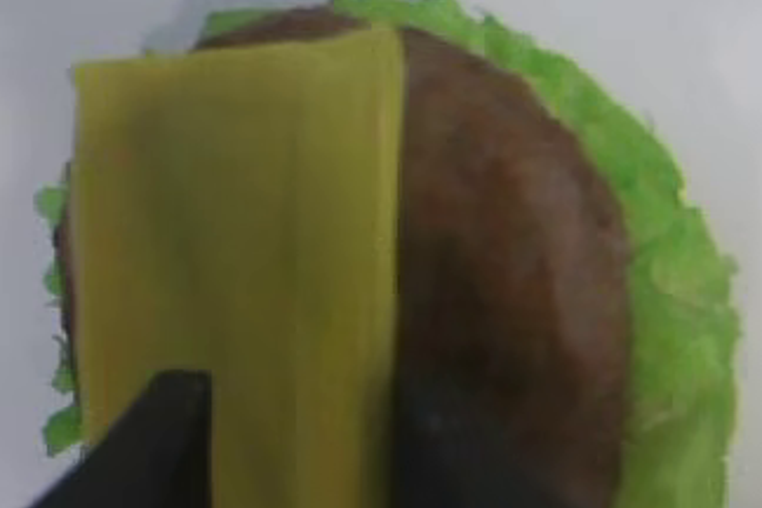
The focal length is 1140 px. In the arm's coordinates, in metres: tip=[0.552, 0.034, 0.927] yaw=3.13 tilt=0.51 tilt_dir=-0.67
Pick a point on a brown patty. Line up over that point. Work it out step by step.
Brown patty: pixel (509, 281)
Where the gripper would land: (325, 439)
Error right in the image ≈ 0.013 m
Error up in the image ≈ 0.015 m
Image right, in the arm's axes = (cos(yaw), sin(yaw)) = (cos(3.13), sin(3.13)) = (-1.000, 0.012)
Image up, in the arm's axes = (-sin(yaw), cos(yaw)) = (-0.012, -1.000)
Move = error right * image right + error up * image up = 0.013 * (-1.000, 0.012) + 0.015 * (-0.012, -1.000) = (-0.013, -0.015) m
New position = tip + move = (0.552, 0.034) + (-0.013, -0.015) = (0.539, 0.019) m
Length of the move = sqrt((-0.013)^2 + (-0.015)^2) = 0.01985 m
Already lined up (within 0.02 m)? 0.01985 < 0.02, so yes
